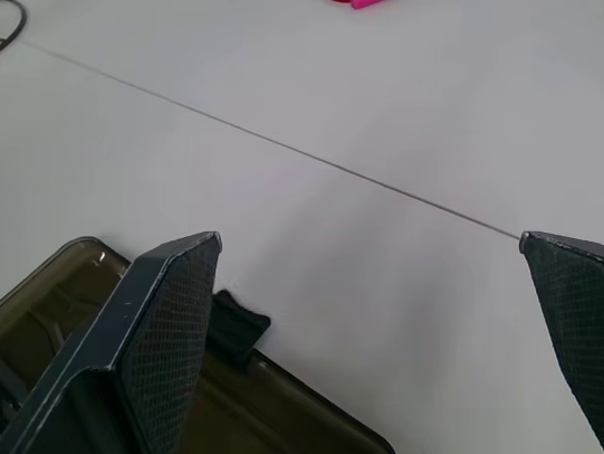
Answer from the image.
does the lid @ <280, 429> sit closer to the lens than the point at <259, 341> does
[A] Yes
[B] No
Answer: [A] Yes
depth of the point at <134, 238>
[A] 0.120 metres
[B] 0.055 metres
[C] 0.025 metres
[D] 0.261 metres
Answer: [D] 0.261 metres
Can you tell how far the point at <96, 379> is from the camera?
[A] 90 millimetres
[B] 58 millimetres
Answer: [B] 58 millimetres
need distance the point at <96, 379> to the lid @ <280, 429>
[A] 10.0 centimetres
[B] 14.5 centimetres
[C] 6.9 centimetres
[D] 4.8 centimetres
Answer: [B] 14.5 centimetres
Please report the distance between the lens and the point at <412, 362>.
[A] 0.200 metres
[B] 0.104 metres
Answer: [A] 0.200 metres
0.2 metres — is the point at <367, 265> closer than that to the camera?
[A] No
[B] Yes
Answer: [A] No
